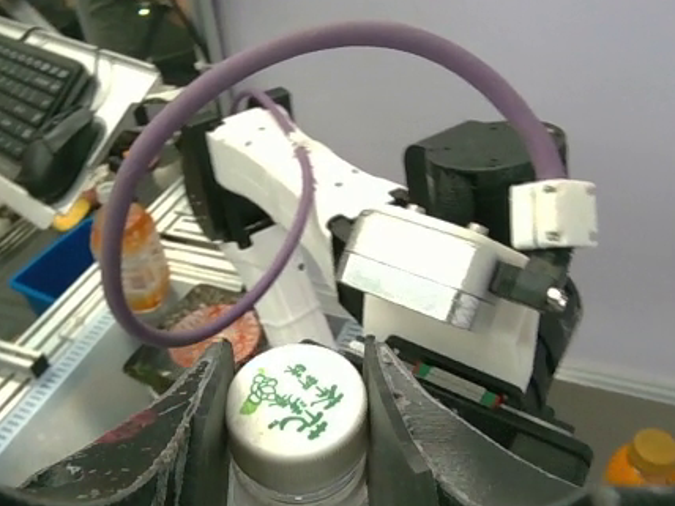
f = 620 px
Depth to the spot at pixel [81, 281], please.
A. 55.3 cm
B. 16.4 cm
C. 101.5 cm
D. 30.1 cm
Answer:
C
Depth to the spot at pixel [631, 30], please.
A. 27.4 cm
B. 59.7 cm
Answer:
B
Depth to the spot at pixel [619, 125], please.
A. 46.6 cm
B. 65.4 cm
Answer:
B
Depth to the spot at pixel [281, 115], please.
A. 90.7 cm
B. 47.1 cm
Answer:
B
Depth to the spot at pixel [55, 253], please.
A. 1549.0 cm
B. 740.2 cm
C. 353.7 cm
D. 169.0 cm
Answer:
D
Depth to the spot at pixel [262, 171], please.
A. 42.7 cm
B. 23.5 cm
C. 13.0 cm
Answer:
A
